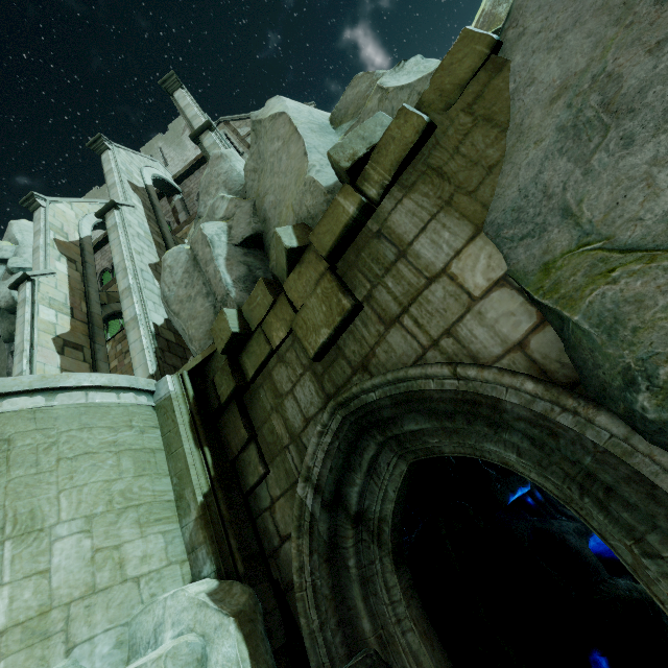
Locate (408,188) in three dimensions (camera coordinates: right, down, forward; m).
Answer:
(0.82, -1.61, 3.69)

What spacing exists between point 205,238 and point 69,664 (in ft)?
19.3

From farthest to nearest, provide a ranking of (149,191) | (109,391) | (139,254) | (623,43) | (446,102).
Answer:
(149,191)
(139,254)
(109,391)
(446,102)
(623,43)

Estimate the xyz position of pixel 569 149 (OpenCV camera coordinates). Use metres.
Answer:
(1.79, -1.40, 2.55)

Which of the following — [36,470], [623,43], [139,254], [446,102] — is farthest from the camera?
[139,254]

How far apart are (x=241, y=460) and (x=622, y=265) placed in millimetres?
5026

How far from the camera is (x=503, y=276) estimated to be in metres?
2.92

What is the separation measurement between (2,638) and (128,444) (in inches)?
80.8

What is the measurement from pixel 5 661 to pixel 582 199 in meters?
5.93

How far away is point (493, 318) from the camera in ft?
9.64

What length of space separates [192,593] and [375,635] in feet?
6.86

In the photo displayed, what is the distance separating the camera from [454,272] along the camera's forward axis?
3219 mm

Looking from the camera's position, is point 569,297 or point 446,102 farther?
point 446,102

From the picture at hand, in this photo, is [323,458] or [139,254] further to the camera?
[139,254]

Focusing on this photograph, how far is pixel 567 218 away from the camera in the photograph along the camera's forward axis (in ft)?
8.29

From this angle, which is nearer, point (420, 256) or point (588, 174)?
point (588, 174)

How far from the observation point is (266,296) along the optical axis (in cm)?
505

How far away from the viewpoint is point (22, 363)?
33.1ft

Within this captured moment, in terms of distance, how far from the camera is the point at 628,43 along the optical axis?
2.31 m

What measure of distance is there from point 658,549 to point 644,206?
92.1 inches

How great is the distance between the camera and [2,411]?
4121 mm

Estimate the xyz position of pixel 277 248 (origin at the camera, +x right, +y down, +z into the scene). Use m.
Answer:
(-0.83, -1.23, 4.85)

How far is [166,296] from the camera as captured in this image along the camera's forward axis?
688 cm
